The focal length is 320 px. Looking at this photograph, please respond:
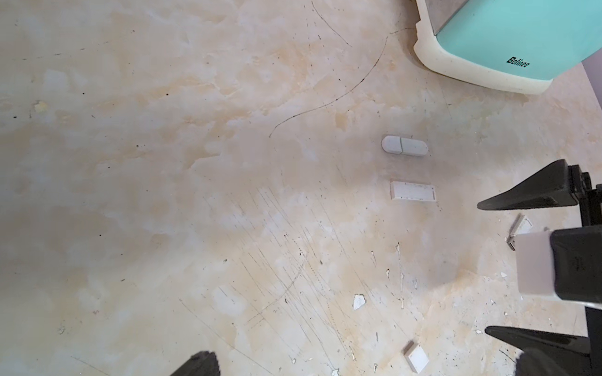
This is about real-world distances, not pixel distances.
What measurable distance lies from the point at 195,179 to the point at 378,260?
170 millimetres

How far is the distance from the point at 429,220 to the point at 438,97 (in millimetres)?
163

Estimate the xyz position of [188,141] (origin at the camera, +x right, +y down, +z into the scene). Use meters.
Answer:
(-0.084, -0.034, 0.270)

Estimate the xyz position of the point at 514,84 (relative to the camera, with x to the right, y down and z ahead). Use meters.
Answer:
(0.315, -0.144, 0.415)

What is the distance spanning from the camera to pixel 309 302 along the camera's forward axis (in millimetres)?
261

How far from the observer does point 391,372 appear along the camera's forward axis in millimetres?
263

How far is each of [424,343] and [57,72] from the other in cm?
35.3

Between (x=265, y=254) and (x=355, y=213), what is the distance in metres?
0.091

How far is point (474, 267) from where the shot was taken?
0.325 meters

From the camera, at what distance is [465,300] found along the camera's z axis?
0.308 m

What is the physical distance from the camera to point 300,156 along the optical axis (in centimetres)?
29.7

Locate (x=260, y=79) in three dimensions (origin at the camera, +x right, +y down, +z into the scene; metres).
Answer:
(-0.034, -0.094, 0.308)

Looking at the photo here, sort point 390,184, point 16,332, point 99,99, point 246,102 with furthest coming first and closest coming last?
point 390,184
point 246,102
point 99,99
point 16,332

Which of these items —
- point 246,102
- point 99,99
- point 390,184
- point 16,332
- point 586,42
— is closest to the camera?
point 16,332

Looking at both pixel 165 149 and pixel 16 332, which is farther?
pixel 165 149

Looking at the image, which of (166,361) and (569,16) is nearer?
(166,361)

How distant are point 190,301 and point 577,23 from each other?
48.5 cm

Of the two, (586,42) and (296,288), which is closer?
(296,288)

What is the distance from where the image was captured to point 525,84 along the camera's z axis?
0.423m

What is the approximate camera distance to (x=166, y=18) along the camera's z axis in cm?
29.5

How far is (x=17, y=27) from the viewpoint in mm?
258

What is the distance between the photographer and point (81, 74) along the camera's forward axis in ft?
0.855

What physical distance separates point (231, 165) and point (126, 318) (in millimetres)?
119
